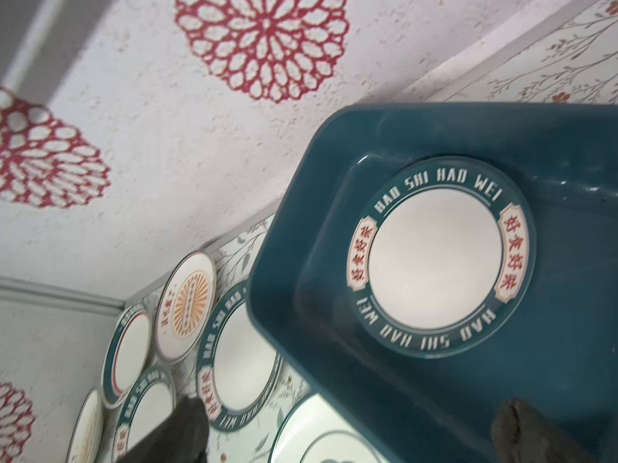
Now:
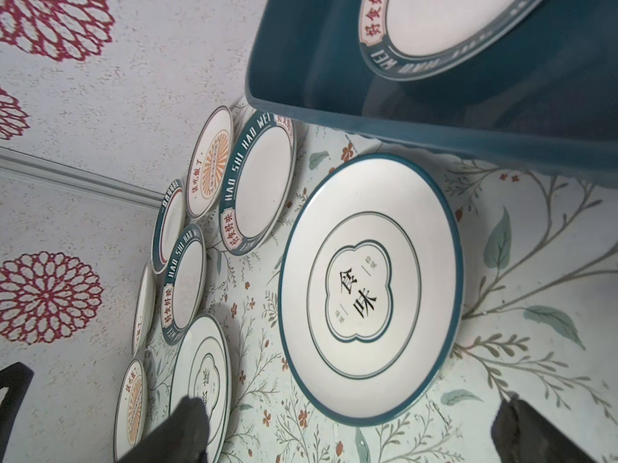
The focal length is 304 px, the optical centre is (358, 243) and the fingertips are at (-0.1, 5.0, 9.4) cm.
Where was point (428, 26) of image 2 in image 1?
[405, 296]
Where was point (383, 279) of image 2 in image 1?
out of view
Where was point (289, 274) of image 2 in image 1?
out of view
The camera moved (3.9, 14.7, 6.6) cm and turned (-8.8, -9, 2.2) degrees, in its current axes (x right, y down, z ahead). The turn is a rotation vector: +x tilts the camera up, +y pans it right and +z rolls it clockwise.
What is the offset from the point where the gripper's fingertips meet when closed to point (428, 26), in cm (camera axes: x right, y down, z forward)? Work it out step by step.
Same point in image 1: (405, 296)
Lens distortion: small, but non-square pixels can throw off triangulation
Depth by eye ≈ 21.8 cm
Right of the camera ≈ 5.0 cm
Down from the camera ≈ -14.6 cm
From the fingertips = (right, down, depth) - fingertips = (5.0, -14.6, 21.8) - (-0.1, 5.0, 9.4) = (5.1, -19.6, 12.4) cm
Would the fingertips close on that exact spot? no
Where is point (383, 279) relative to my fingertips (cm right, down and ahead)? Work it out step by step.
Same point in image 1: out of view, so can't triangulate
Depth by eye ≈ 22.2 cm
Right of the camera = (x - centre x) · depth / focal length = (383 - 358) · 22.2 / 304 = 1.8 cm
Down from the camera = (y - centre y) · depth / focal length = (279 - 243) · 22.2 / 304 = 2.6 cm
From the fingertips = (right, down, depth) - fingertips = (1.8, 2.6, 22.2) - (-0.1, 5.0, 9.4) = (1.9, -2.4, 12.8) cm
Would the fingertips close on that exact spot? no
